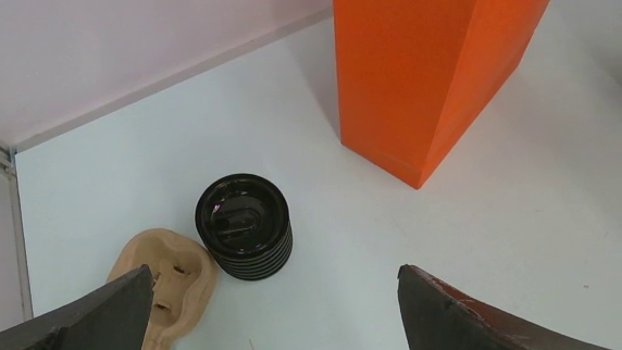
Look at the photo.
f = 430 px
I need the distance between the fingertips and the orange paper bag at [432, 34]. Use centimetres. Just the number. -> 23.1
